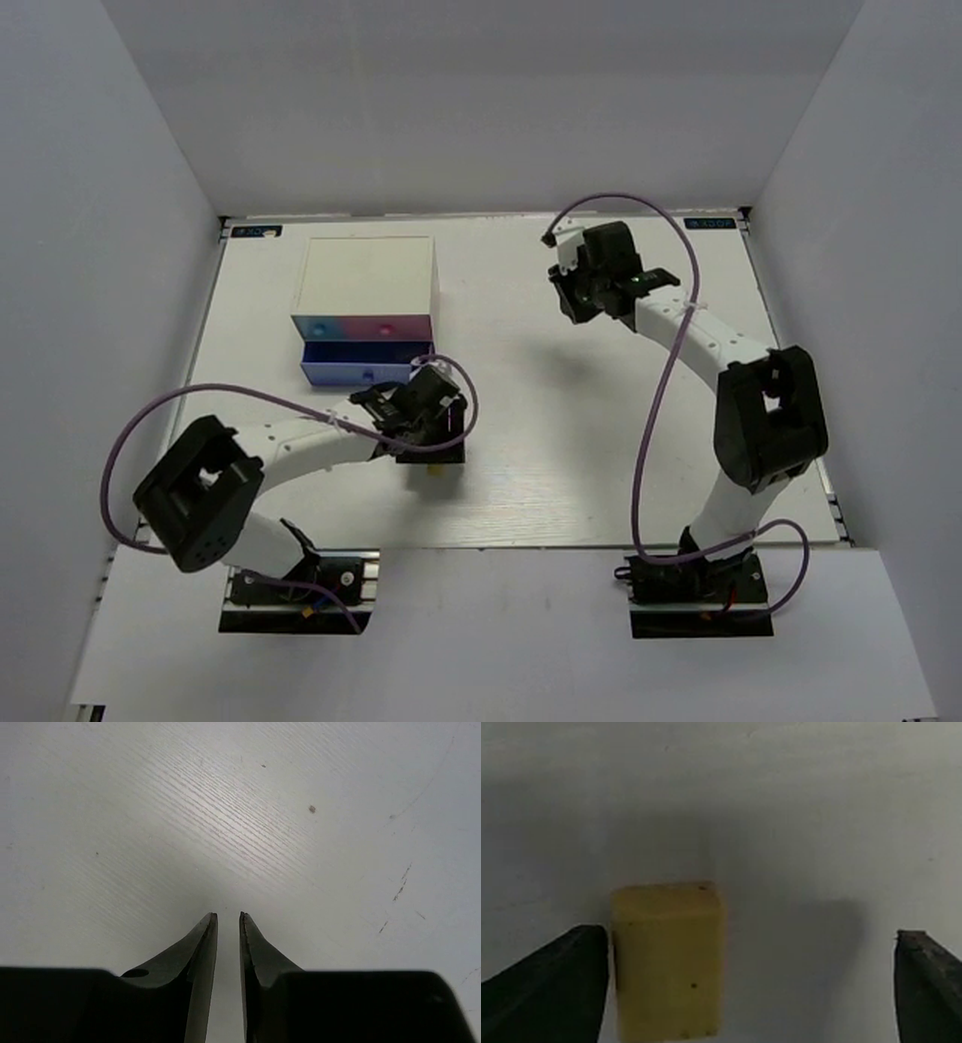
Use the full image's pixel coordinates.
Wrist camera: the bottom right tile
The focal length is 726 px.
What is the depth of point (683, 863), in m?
0.151
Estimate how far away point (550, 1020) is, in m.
0.115
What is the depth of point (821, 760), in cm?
14.7
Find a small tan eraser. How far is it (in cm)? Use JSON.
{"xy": [670, 961], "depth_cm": 14.7}
